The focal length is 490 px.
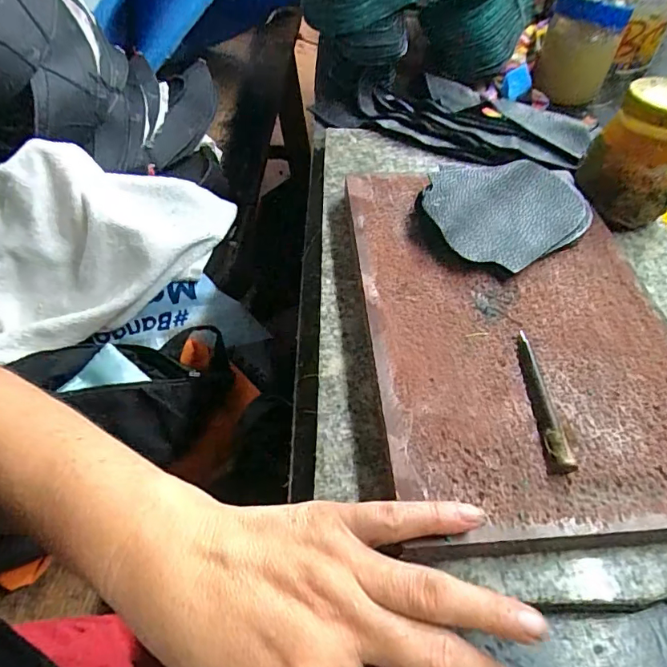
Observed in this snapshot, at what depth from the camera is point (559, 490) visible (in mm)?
226

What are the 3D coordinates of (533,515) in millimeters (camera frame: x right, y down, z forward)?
(89, 81, 218)

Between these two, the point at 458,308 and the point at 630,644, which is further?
the point at 458,308

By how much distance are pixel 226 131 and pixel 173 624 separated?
1012 mm

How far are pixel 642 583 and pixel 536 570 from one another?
0.047 metres

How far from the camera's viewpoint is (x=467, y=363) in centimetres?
27.0

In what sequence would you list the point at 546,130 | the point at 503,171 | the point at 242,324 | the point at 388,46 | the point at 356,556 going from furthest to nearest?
the point at 242,324 → the point at 388,46 → the point at 546,130 → the point at 503,171 → the point at 356,556

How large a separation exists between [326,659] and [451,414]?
122 millimetres

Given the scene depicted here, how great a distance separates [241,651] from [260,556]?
0.106 ft

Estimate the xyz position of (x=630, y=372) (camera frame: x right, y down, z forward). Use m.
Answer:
(0.163, 0.021, 0.269)

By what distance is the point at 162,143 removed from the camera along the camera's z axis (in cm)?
79.6

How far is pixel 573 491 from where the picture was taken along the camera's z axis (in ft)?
0.741

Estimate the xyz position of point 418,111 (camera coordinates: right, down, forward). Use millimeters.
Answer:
(82, -215, 475)

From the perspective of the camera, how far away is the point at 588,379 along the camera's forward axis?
0.266 metres

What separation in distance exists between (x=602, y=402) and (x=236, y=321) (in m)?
0.433

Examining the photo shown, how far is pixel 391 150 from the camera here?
1.477 ft

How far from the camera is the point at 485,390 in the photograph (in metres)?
0.259

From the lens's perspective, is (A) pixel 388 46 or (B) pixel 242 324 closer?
(A) pixel 388 46

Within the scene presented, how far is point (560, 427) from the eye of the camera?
238 millimetres

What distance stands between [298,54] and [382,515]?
1317mm

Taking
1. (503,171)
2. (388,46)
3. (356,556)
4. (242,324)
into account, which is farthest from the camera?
(242,324)

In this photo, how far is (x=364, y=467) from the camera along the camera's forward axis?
25.2 centimetres

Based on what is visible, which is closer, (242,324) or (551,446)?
(551,446)
